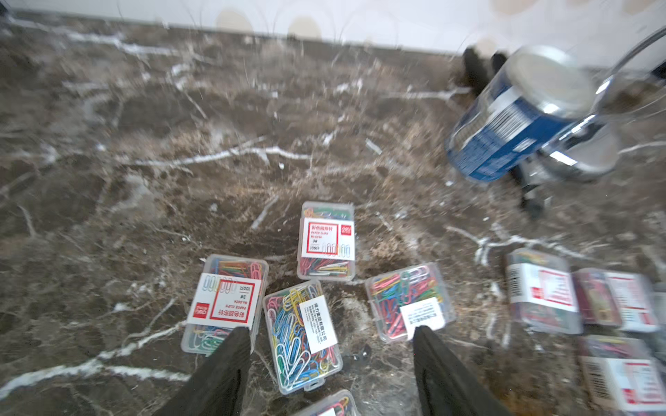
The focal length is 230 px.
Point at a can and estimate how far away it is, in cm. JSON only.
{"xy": [537, 97], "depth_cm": 20.4}
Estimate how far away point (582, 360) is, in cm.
22.5
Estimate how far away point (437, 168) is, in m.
0.30
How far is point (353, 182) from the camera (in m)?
0.27
